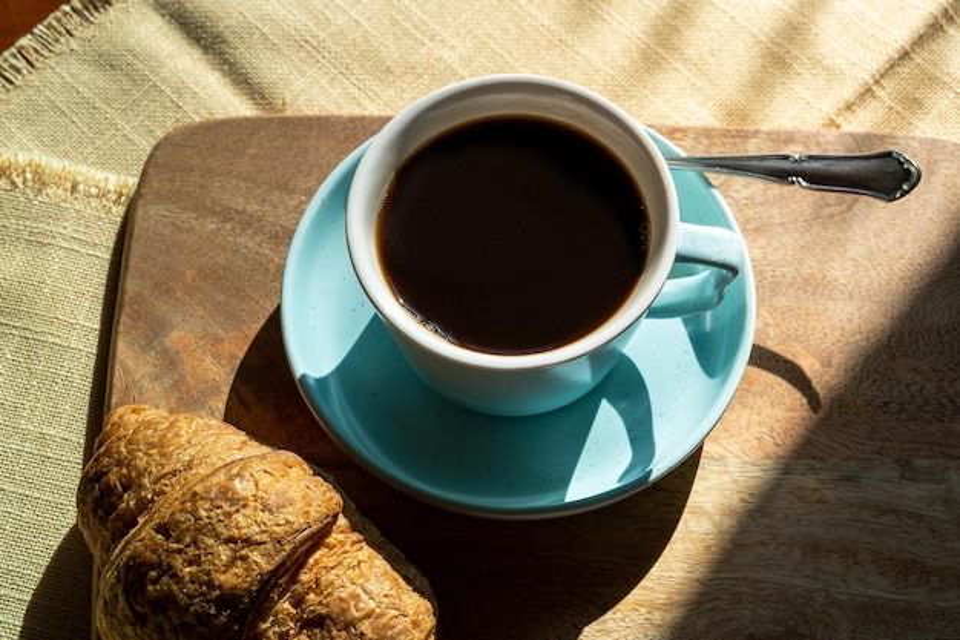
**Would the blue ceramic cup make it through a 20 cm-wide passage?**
Yes

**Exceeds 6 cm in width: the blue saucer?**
Yes

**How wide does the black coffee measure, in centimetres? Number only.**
7.7

